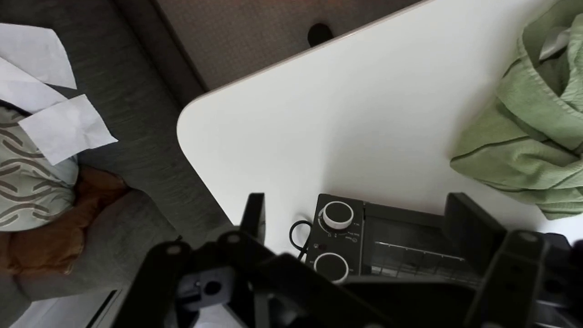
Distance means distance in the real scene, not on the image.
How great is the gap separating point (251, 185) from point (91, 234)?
2.283 feet

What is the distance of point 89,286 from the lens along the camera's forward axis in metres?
1.04

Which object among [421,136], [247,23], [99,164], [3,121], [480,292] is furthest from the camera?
[247,23]

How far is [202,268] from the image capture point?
0.11 meters

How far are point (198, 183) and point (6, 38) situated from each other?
598 mm

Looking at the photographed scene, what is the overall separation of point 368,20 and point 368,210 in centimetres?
81.5

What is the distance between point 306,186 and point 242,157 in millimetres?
115

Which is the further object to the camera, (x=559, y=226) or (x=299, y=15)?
(x=299, y=15)

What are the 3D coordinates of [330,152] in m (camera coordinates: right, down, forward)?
(0.055, -0.020, 0.503)

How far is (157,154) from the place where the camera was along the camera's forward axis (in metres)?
1.00

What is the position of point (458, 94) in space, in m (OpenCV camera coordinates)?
(0.205, -0.089, 0.416)

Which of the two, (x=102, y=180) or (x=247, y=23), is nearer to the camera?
(x=102, y=180)

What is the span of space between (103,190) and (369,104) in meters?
0.96

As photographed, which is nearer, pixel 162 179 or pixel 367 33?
pixel 367 33

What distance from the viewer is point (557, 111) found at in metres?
0.35

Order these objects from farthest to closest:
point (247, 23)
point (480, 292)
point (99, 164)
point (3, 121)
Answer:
point (247, 23), point (99, 164), point (3, 121), point (480, 292)

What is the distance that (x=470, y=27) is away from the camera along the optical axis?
1.224 feet

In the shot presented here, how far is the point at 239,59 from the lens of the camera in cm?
125.0

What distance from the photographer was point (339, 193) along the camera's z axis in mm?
540

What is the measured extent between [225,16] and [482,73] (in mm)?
990

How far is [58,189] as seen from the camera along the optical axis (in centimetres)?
99.1

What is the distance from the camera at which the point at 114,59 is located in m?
0.90

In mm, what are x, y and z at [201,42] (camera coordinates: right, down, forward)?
(-344, -458, 1236)
